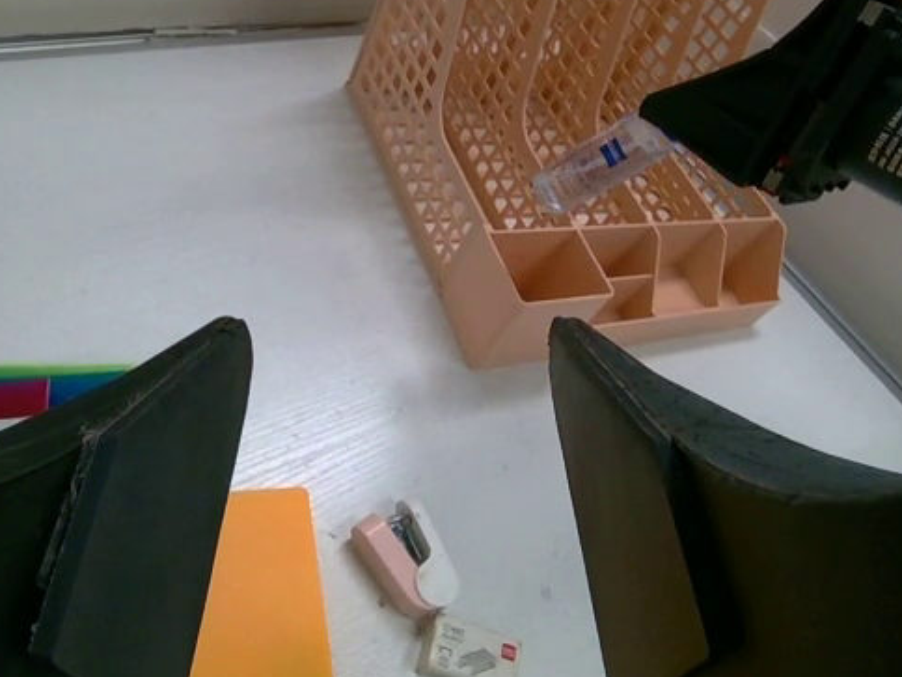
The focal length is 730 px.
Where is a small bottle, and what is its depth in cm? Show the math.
Location: (630, 146)
Opposite edges: (539, 204), (657, 128)
Size in pixels = √((657 - 539)² + (204 - 128)²) = 140 px
Real size ≈ 7.8 cm
Distance = focal length × real size / size in pixels = 730 × 7.8 / 140 = 40.7 cm
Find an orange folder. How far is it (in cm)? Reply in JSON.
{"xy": [261, 640], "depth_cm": 35.0}
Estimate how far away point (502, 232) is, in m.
0.523
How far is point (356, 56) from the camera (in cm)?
74.7
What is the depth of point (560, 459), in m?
0.523
